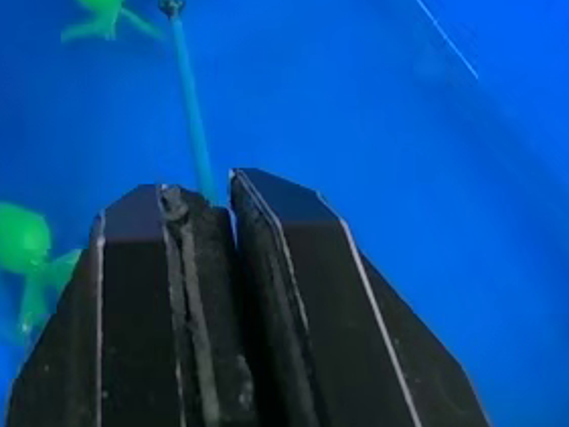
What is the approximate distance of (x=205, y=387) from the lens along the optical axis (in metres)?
0.06

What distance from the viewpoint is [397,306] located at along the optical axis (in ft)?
0.23

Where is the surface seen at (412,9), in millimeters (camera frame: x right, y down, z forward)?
(46, -75, 299)

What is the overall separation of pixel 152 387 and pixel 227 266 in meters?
0.02

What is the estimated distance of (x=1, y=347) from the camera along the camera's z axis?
166mm

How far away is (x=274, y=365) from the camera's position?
0.219 feet

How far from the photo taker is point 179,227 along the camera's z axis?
7.8cm

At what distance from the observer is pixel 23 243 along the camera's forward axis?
22.7 cm

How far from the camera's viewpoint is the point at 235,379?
0.212 feet

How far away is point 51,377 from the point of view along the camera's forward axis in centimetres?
6.2

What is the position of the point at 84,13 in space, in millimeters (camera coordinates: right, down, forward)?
(-70, -71, 273)

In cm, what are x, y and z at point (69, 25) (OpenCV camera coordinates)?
(-7.5, -6.6, 27.1)

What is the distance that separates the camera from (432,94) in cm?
28.6
